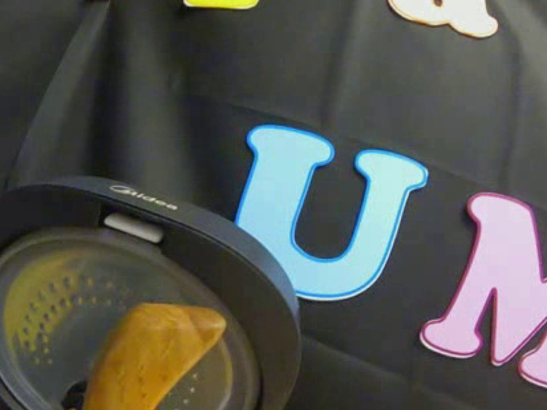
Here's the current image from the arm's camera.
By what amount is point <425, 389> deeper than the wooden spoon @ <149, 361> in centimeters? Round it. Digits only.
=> 54
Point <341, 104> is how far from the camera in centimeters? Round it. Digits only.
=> 77
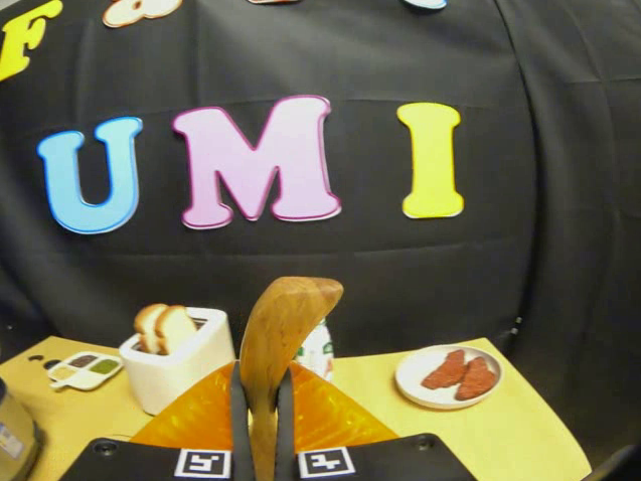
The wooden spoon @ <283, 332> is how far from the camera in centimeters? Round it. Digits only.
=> 10
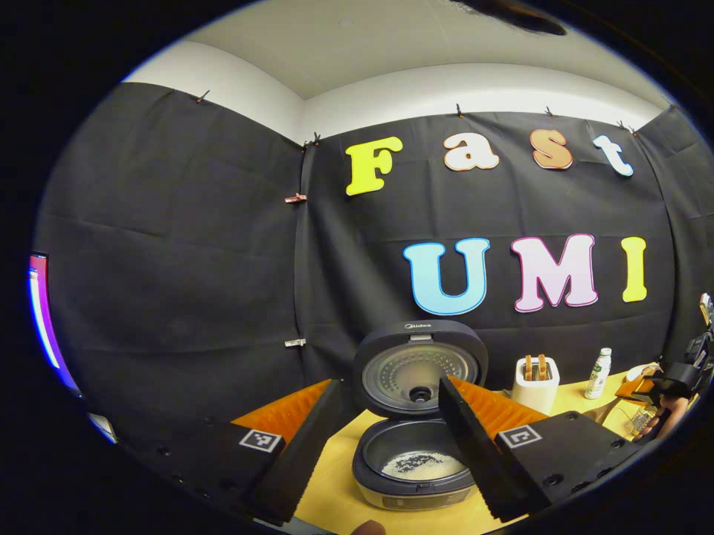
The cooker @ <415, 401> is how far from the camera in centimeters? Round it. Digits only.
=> 39
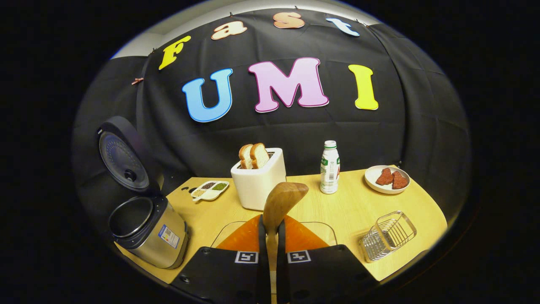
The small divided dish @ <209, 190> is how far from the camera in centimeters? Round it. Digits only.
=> 52
